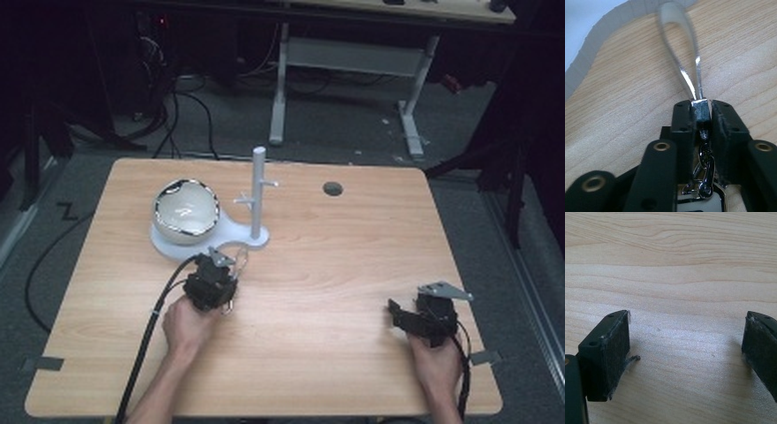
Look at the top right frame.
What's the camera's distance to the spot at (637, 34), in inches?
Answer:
It's roughly 5.6 inches from the lens.
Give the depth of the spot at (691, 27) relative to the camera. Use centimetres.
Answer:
I'd say 14.0 centimetres.
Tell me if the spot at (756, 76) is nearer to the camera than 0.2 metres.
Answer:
yes
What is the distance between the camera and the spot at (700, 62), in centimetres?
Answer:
Maybe 12.9 centimetres.
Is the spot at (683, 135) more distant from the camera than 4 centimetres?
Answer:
yes
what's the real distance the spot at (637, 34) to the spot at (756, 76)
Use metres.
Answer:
0.089 metres
